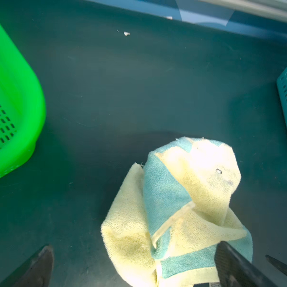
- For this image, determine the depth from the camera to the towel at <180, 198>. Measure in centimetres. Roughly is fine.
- 19 centimetres
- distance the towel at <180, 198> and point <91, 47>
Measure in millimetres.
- 282 millimetres
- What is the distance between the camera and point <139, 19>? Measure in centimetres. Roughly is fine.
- 35 centimetres
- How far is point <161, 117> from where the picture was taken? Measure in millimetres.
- 286 millimetres
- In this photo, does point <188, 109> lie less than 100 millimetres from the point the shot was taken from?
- No
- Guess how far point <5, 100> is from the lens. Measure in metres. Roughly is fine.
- 0.22 metres
